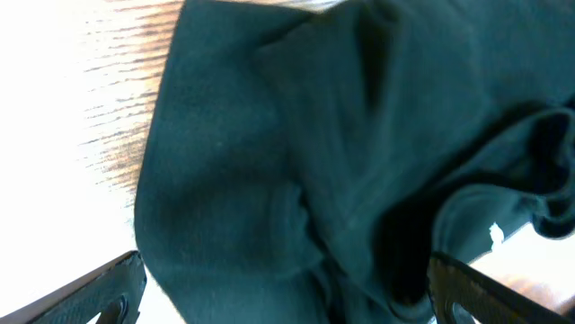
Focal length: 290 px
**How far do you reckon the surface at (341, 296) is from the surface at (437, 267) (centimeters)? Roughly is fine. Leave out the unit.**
8

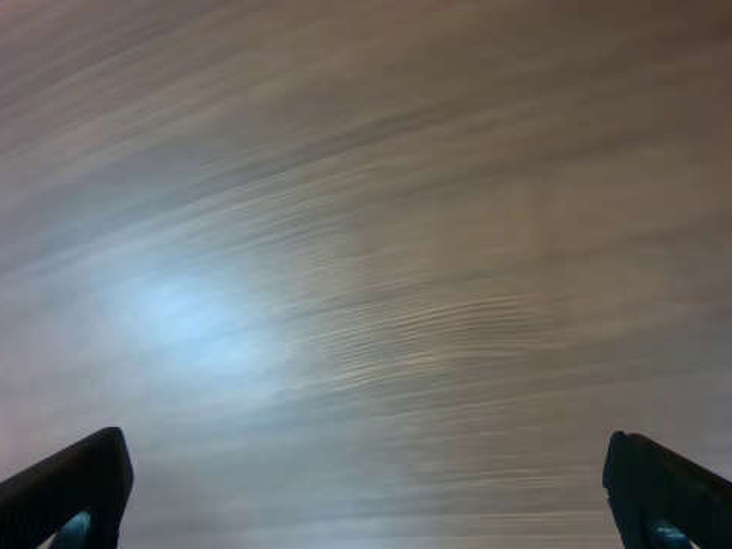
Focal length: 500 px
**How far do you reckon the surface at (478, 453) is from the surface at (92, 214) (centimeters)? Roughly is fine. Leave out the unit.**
33

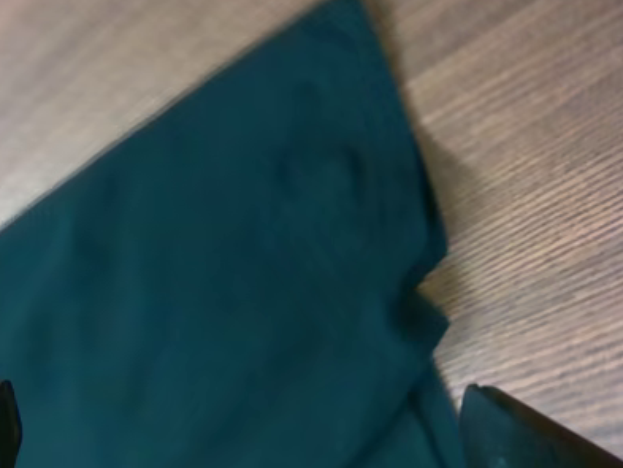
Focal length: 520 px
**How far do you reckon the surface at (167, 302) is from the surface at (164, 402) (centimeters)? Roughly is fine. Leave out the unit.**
5

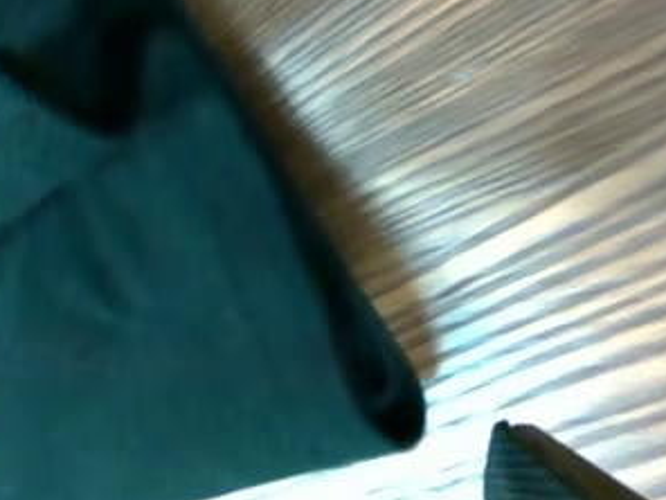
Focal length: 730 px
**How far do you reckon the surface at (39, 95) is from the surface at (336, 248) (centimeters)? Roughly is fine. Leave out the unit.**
6

